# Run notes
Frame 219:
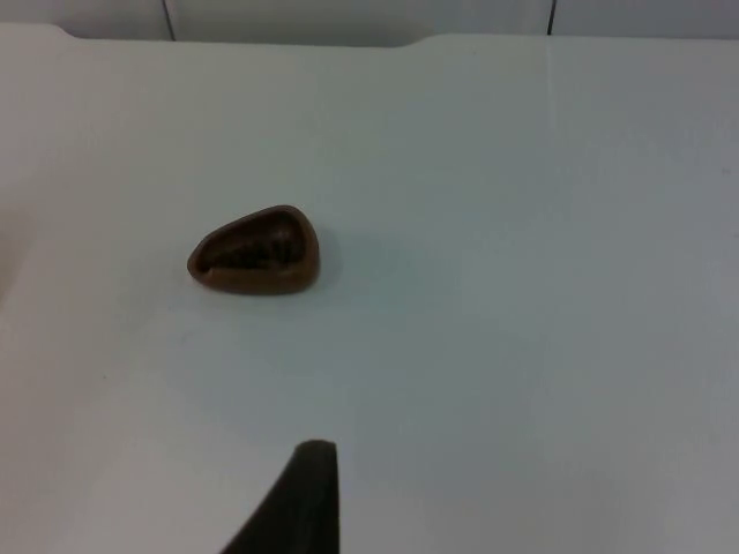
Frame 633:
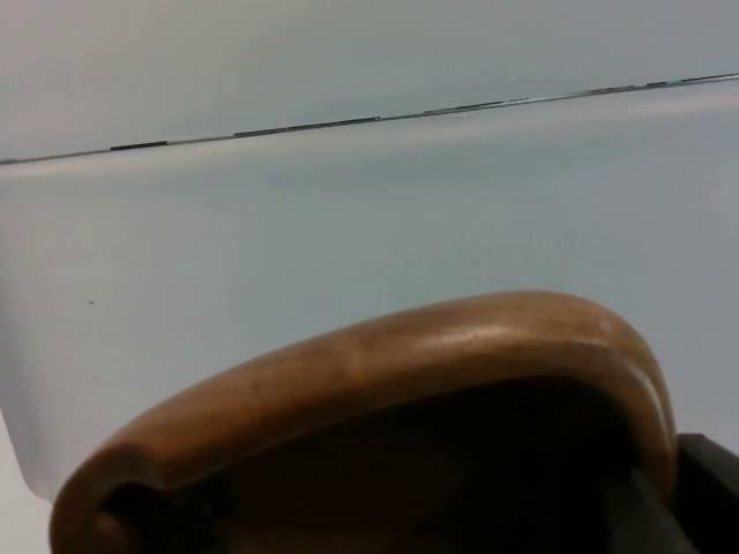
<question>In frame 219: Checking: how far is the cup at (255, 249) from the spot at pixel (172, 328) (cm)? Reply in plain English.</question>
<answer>Looks like 8.6 cm.</answer>
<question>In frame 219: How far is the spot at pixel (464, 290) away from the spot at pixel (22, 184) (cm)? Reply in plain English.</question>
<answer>Estimated: 38.0 cm.</answer>
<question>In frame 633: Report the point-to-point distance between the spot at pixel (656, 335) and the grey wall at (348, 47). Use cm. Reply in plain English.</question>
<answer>Close to 31.0 cm.</answer>
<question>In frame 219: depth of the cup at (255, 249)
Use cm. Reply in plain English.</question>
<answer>Maybe 52.6 cm.</answer>
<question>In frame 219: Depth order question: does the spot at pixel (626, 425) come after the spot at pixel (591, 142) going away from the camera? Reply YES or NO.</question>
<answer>NO</answer>
